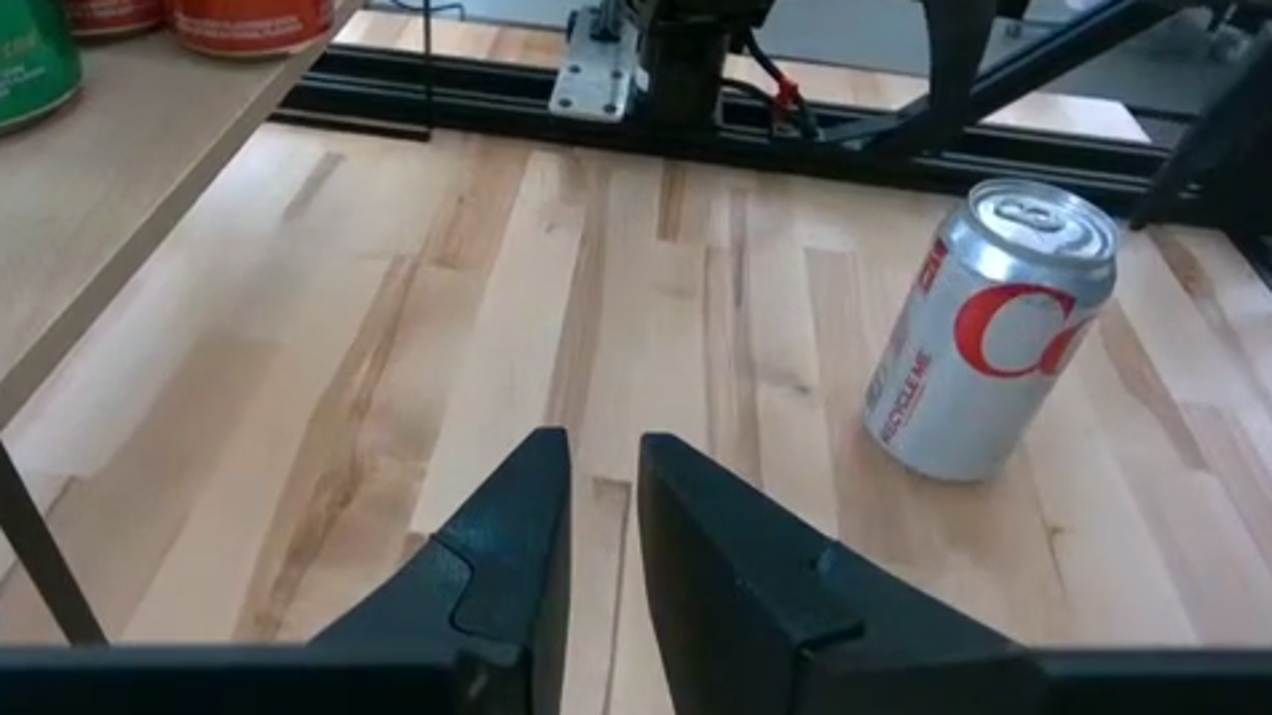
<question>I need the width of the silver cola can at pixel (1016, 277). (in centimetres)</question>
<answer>Around 6.5 centimetres across.</answer>
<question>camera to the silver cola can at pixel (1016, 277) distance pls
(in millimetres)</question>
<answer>Roughly 313 millimetres from the viewpoint.</answer>
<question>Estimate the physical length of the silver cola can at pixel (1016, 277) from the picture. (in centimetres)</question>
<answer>I make the silver cola can at pixel (1016, 277) about 12.8 centimetres.</answer>
